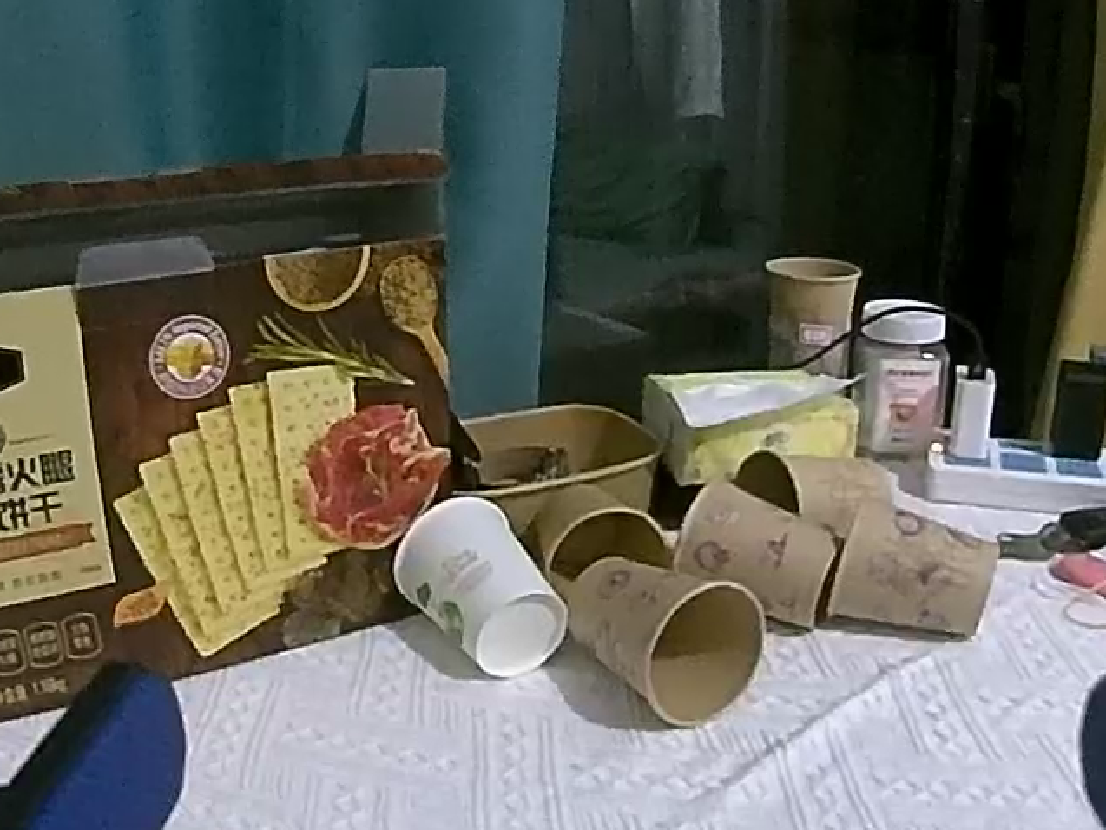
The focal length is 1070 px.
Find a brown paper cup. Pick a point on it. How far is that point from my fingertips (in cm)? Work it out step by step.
Where the fingertips would meet: at (627, 637), depth ≈ 13.1 cm
Brown paper cup: at (905, 568), depth ≈ 56.4 cm
Forward = object depth − fingertip depth = 56.4 − 13.1 = 43.3 cm
Right of the fingertips ≈ 15.2 cm
Down from the fingertips ≈ 8.0 cm
Distance = √(forward² + right² + down²) = √(43.3² + 15.2² + 8.0²) = 46.6 cm
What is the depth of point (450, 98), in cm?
63.4
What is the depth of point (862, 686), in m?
0.537
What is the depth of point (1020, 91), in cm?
123.3
